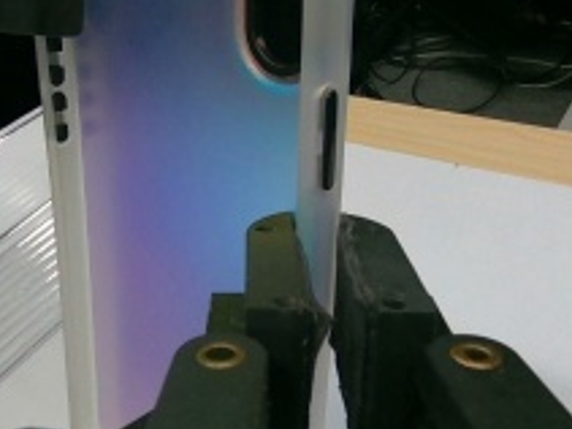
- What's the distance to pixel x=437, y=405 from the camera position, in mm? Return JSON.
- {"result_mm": 68}
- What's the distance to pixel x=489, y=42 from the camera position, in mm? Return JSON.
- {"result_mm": 1762}
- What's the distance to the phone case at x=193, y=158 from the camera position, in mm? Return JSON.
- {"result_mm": 158}
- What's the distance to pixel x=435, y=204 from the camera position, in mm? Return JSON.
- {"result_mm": 377}
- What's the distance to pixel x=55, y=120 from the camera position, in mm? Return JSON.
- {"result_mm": 161}
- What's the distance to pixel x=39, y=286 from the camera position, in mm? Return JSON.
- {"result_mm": 365}
